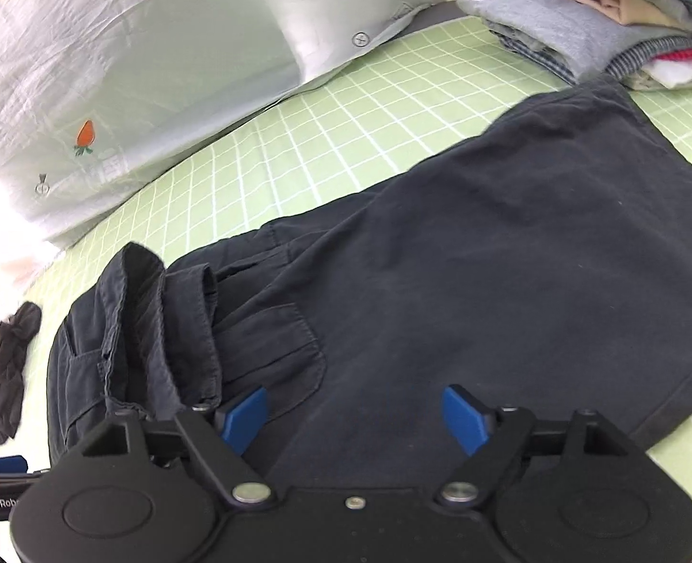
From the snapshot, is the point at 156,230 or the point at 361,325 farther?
the point at 156,230

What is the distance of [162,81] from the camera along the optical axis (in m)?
0.408

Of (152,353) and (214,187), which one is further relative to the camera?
(214,187)

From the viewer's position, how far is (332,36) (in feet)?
1.567

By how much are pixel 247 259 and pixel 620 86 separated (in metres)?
0.403

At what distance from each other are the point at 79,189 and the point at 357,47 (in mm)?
541

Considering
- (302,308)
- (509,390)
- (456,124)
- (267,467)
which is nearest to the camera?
(509,390)

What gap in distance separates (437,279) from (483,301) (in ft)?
0.111

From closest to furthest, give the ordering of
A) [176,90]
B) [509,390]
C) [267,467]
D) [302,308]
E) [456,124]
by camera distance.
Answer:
1. [509,390]
2. [267,467]
3. [302,308]
4. [456,124]
5. [176,90]

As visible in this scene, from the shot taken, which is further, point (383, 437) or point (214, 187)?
point (214, 187)

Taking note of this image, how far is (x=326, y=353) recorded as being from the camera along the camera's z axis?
0.231 meters

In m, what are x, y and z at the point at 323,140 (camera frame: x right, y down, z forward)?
(-0.028, -0.172, 0.408)

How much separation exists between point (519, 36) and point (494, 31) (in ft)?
0.267

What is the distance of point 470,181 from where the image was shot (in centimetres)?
24.0

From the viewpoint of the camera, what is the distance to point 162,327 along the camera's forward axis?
0.230 metres

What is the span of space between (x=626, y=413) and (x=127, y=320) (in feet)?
1.119

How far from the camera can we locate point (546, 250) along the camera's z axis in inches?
8.38

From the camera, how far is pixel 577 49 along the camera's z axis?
270 millimetres

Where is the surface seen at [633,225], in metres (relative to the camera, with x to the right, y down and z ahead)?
(0.208, -0.044, 0.193)

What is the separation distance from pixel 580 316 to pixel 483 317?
0.210ft

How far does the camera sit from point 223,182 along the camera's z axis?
43.4cm

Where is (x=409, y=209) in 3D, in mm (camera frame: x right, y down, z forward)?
(46, -53, 252)

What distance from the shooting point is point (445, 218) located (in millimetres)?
243
